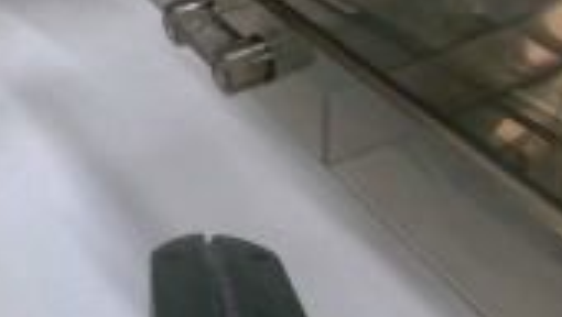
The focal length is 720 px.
(1) How far is pixel (x=18, y=74) from where the picture was taken in centimeters? Roughly is fine.
Solution: 31
(2) Is pixel (x=14, y=249) at a shallower depth than pixel (x=120, y=100)?
Solution: yes
(3) Give me the depth of pixel (x=110, y=305). Measure in centimeters. Roughly is fine.
Solution: 21
(4) In terms of distance to the camera, which is greater: pixel (x=226, y=153) or pixel (x=385, y=262)?
Solution: pixel (x=226, y=153)
(5) Work out how far pixel (x=127, y=176) is from the camera's viewpoint. Measure in centimeters. Roughly is fine.
Solution: 26
(6) How far does pixel (x=120, y=100) sit from pixel (x=226, y=153) in centimeters? Roughly is fine.
Solution: 6
(7) dist pixel (x=385, y=262) to pixel (x=14, y=249) in centimeters? Roughly is fine.
Solution: 12
